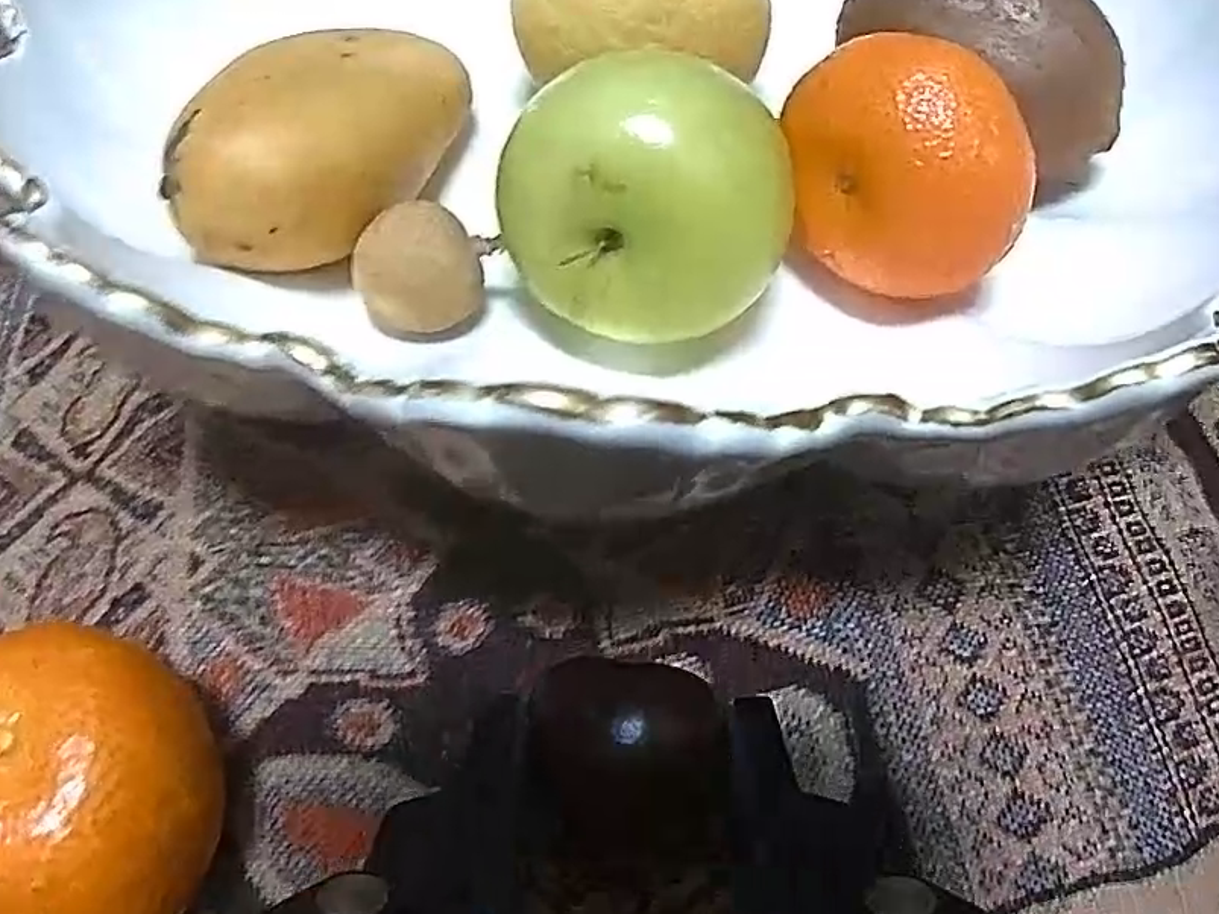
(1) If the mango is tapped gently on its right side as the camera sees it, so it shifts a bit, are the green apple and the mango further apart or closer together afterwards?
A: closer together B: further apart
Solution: B
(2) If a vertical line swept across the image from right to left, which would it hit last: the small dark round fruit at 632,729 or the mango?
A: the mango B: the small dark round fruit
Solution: A
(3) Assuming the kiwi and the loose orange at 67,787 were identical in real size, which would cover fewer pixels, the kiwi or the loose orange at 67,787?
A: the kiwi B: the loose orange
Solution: A
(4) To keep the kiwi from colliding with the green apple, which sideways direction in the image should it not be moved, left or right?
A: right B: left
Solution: B
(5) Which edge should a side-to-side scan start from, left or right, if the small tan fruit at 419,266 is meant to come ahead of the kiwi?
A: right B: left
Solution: B
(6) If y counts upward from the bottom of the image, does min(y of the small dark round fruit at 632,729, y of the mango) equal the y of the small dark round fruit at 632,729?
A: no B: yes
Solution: B
